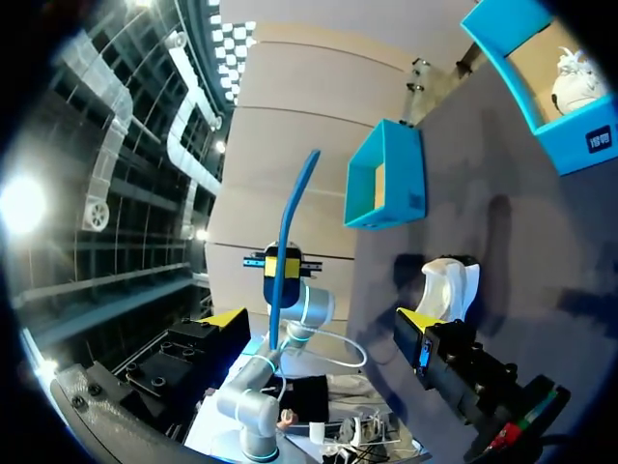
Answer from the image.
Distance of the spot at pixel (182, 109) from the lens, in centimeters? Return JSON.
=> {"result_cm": 346.3}
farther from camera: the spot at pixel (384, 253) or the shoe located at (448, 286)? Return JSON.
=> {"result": "spot at pixel (384, 253)"}
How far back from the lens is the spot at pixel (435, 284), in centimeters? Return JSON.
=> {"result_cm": 36.1}
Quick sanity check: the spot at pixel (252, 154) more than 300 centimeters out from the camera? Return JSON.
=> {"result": false}
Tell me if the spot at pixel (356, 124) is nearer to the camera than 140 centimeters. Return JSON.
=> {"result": false}
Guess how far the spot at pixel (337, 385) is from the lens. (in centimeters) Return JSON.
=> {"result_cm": 107.7}
